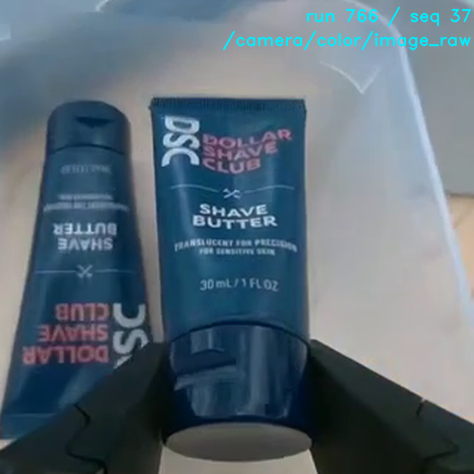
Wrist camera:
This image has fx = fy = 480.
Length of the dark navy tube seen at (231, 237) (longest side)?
3.2 inches.
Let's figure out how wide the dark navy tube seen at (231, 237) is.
1.1 inches.
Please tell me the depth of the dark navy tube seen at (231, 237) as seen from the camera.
3.9 inches.
